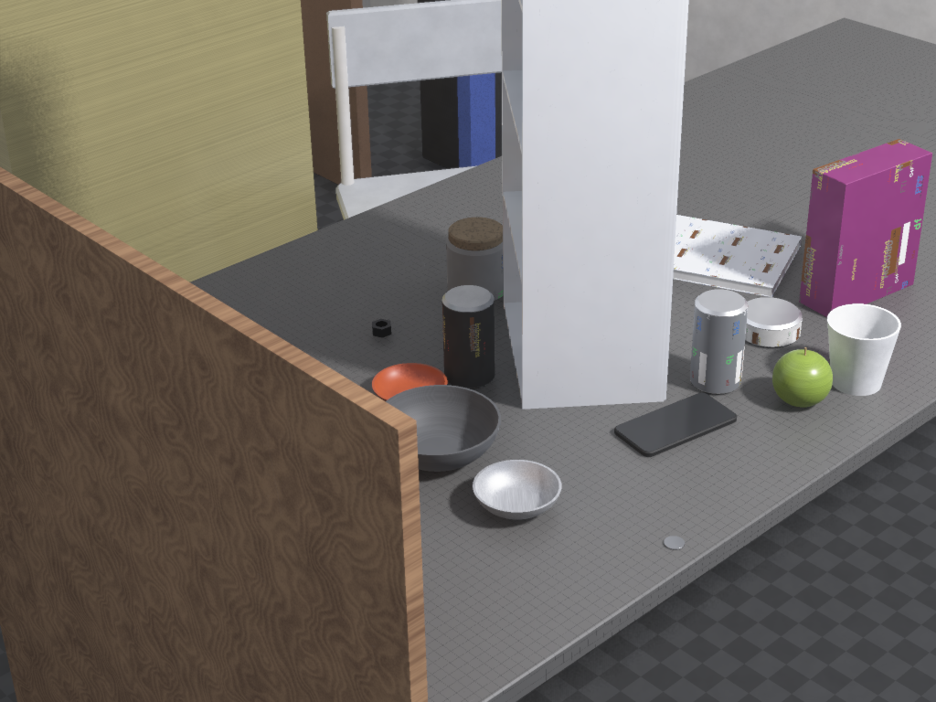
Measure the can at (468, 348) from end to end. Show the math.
Actual span ≈ 13.2 cm
Opposite edges: (468, 285), (468, 388)
Span in pixels = 388 - 285 = 103 px
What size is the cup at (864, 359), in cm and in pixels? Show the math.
Actual span ≈ 11.8 cm
Opposite edges: (864, 304), (864, 395)
Span in pixels = 395 - 304 = 91 px
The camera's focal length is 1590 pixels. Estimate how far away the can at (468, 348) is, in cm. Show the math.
Depth = focal length × actual span / span in pixels = 1590 × 13.2 / 103 = 203.8 cm
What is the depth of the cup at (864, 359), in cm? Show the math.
Depth = focal length × actual span / span in pixels = 1590 × 11.8 / 91 = 206.2 cm
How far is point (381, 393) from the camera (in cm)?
203.0
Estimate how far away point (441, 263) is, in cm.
234.7
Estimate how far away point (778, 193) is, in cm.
253.0
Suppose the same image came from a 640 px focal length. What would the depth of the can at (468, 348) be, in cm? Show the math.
Depth = focal length × actual span / span in pixels = 640 × 13.2 / 103 = 82.0 cm
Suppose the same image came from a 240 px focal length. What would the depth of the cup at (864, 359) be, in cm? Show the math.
Depth = focal length × actual span / span in pixels = 240 × 11.8 / 91 = 31.1 cm
